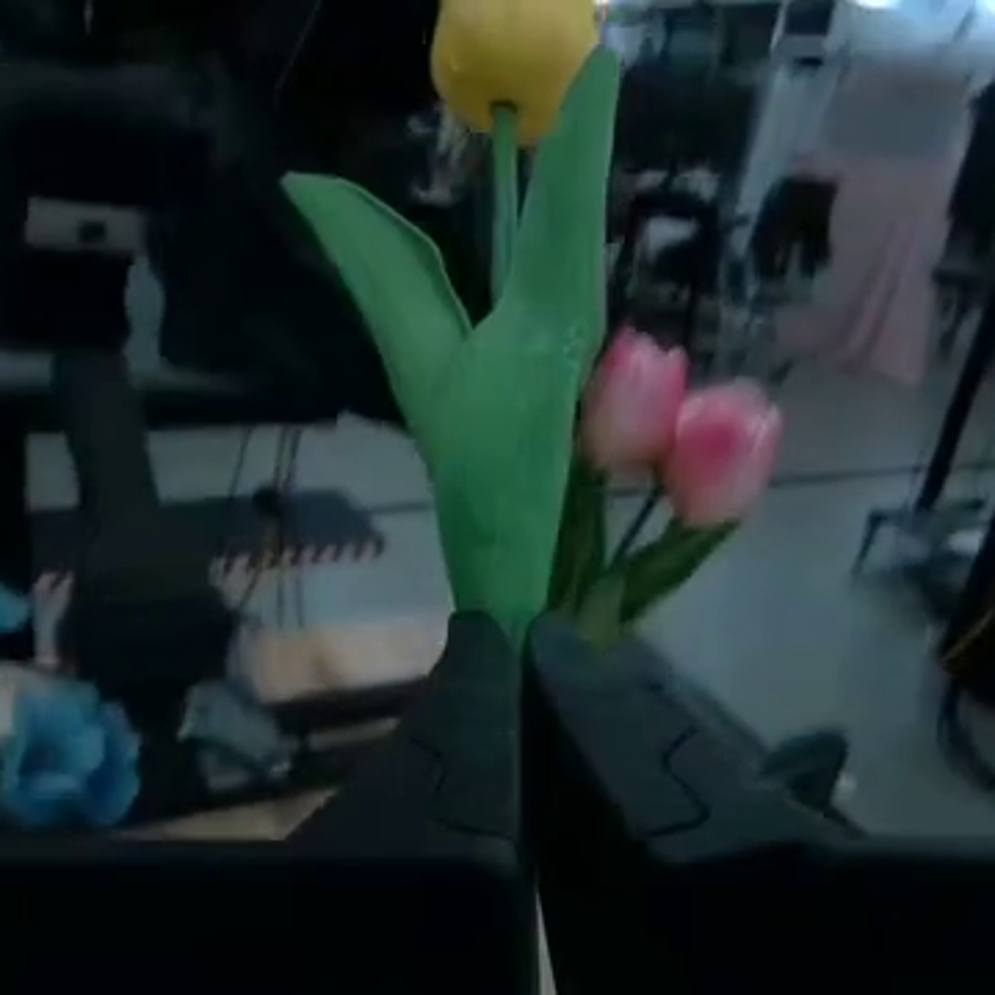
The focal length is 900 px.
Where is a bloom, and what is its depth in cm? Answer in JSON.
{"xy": [731, 418], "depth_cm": 29.2}
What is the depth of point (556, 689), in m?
0.08
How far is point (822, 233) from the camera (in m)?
4.67
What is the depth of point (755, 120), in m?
4.55
